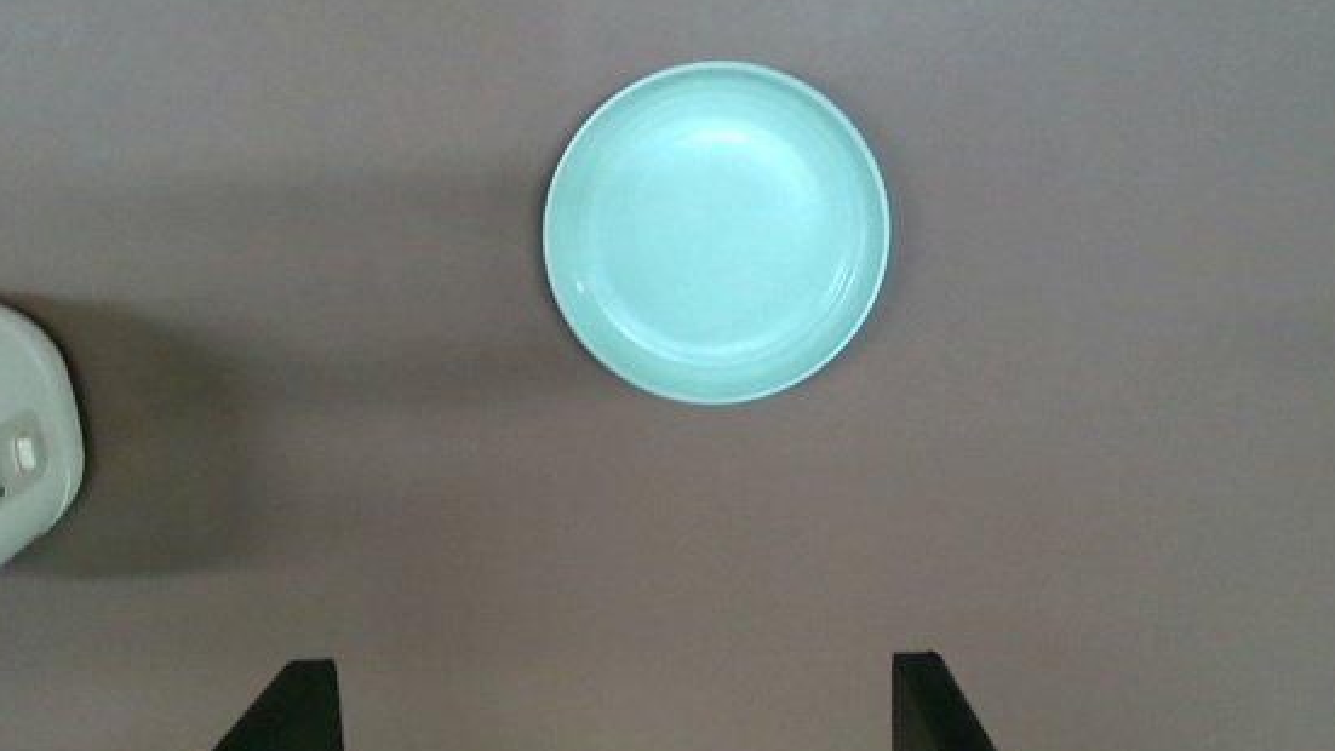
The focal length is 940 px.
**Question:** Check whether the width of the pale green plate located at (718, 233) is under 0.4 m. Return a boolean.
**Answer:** True

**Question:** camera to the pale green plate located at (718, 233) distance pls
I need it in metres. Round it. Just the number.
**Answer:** 0.55

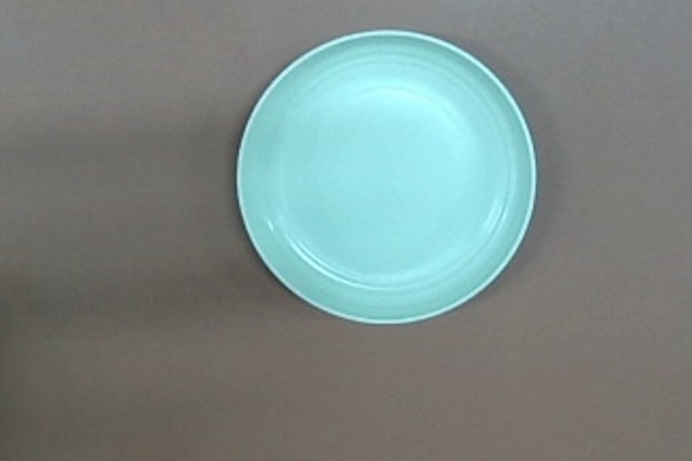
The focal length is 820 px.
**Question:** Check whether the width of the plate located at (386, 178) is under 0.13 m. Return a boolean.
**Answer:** False

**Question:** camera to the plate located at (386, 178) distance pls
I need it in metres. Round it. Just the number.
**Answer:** 0.56

